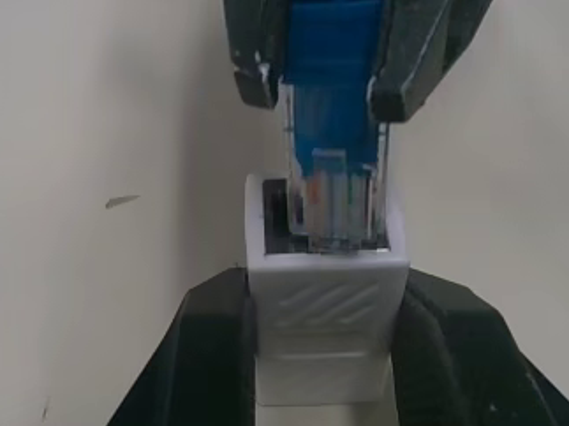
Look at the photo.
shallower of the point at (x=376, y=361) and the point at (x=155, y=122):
The point at (x=376, y=361)
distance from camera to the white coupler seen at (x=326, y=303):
88 mm
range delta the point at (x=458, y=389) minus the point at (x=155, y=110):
-100 mm
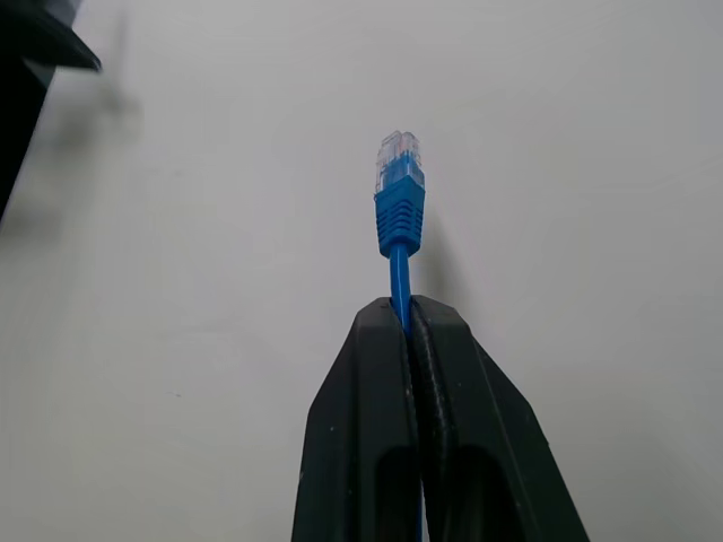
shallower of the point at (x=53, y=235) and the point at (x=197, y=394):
The point at (x=197, y=394)
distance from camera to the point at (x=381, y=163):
126 mm
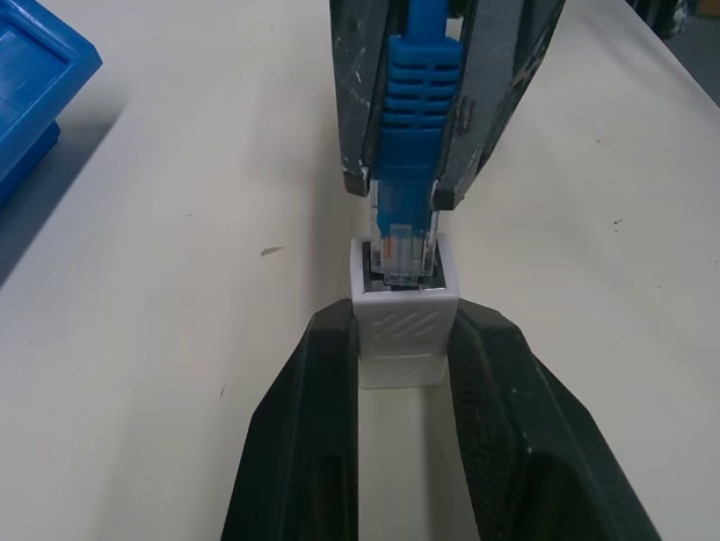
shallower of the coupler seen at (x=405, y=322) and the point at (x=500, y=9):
The point at (x=500, y=9)
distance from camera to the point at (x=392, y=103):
71 mm
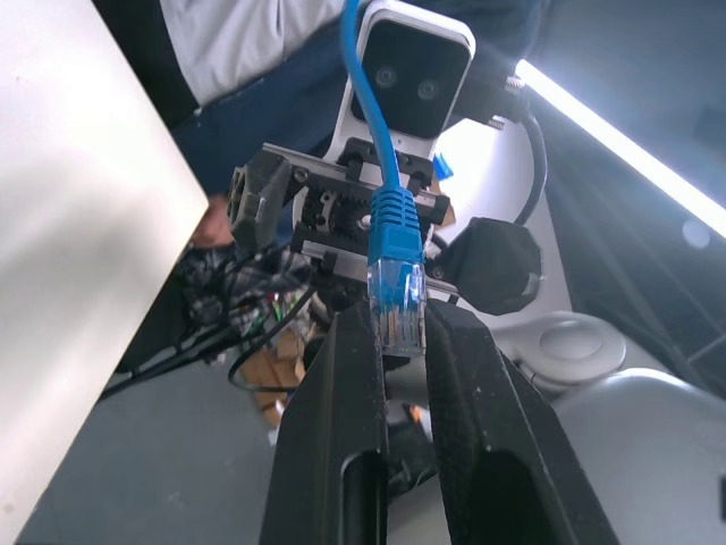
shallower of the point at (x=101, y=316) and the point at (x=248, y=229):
The point at (x=248, y=229)
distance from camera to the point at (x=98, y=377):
318 mm
